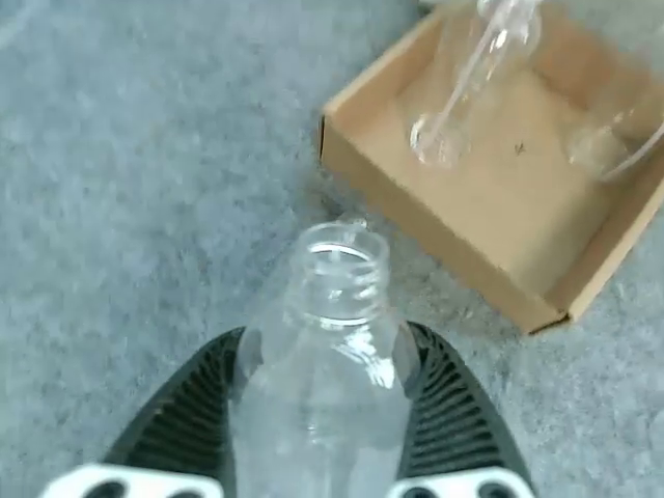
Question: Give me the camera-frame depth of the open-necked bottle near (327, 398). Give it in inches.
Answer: 5 inches

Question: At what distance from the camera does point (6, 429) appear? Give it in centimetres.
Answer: 20 centimetres

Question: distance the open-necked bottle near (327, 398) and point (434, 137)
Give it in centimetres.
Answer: 20 centimetres

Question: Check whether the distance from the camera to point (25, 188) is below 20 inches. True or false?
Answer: true

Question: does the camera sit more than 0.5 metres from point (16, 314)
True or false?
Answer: false

